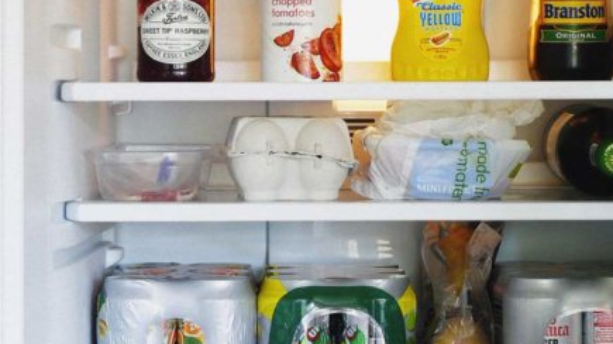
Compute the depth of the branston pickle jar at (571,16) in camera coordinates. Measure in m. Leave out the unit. 1.539
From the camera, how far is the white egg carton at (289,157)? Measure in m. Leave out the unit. 1.517
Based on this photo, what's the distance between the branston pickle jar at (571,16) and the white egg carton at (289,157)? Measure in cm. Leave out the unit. 26.1
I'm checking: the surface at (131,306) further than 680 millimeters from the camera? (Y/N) Y
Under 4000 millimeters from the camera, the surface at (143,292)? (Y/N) Y
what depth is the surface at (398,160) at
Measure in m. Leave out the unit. 1.516
